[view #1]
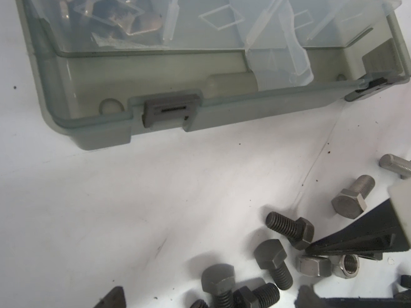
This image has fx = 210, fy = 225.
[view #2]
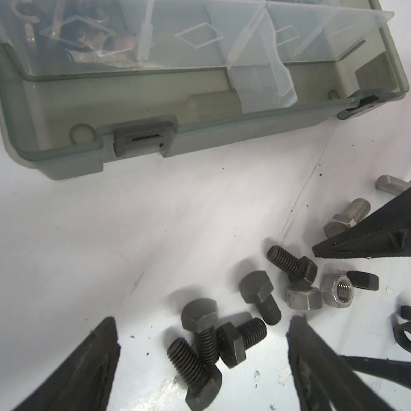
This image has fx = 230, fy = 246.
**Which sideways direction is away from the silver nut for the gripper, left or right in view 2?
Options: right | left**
left

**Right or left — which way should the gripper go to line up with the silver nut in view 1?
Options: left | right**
right

